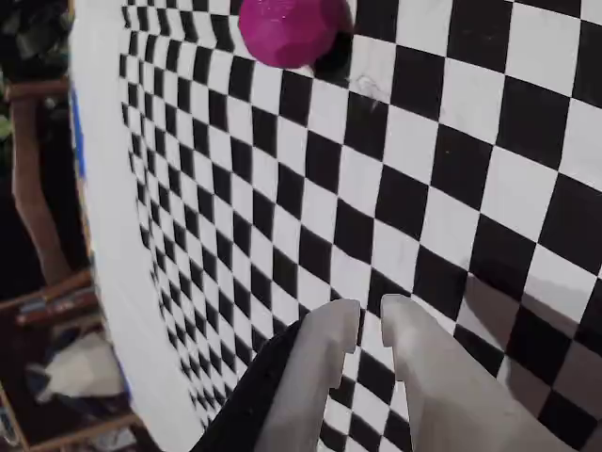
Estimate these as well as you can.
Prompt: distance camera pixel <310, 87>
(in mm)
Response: The distance between the lens and pixel <310, 87> is 187 mm.

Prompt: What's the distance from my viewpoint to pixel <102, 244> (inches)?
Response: Pixel <102, 244> lies at roughly 21.6 in from the camera.

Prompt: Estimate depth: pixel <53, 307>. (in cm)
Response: The camera is separated from pixel <53, 307> by 113.8 cm.

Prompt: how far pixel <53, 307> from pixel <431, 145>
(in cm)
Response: The straight-line distance between pixel <53, 307> and pixel <431, 145> is 127.9 cm.

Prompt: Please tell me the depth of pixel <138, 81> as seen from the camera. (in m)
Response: From the lens, pixel <138, 81> is about 0.332 m away.

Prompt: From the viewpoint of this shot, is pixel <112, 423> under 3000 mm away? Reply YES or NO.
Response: YES

